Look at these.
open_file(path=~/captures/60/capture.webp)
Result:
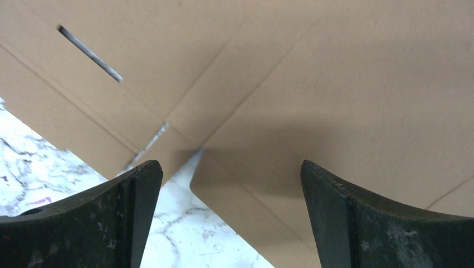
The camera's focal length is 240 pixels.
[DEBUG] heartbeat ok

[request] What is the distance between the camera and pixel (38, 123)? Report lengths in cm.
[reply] 18.2 cm
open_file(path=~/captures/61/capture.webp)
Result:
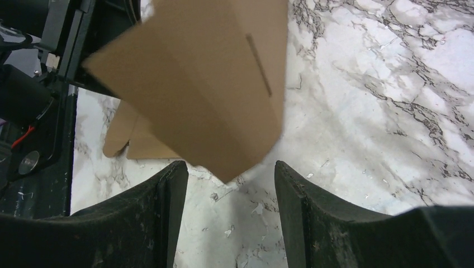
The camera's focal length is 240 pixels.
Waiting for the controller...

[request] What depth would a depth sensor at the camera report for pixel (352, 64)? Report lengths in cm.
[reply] 20.4 cm
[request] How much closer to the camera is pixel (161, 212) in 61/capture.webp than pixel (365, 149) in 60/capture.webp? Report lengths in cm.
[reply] 5.7 cm
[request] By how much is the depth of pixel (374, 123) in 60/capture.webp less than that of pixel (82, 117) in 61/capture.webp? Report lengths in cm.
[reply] 15.2 cm
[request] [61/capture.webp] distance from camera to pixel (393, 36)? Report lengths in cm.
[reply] 20.4 cm
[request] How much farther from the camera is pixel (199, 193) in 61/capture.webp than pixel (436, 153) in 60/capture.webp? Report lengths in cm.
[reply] 4.5 cm
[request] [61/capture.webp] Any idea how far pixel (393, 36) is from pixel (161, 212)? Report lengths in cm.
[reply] 22.6 cm
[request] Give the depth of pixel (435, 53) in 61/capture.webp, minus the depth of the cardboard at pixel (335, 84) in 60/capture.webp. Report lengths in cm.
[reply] 3.6 cm
